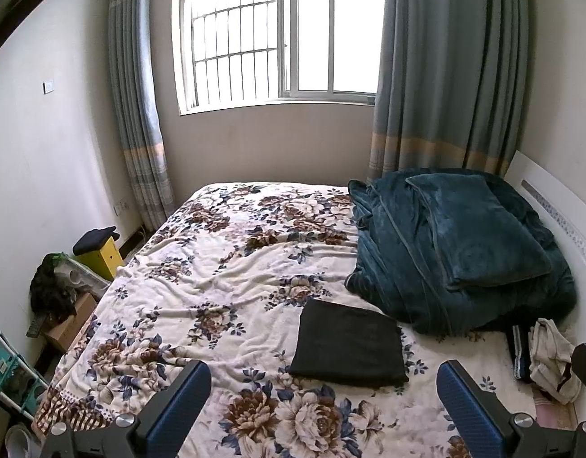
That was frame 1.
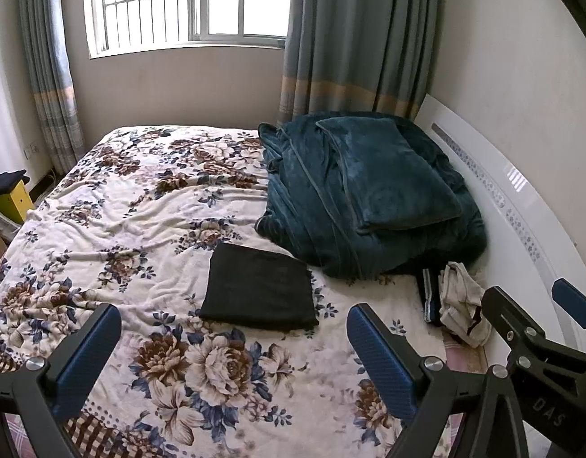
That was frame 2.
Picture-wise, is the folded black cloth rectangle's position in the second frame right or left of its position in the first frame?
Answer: Left
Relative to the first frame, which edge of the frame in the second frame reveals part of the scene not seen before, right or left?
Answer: Right
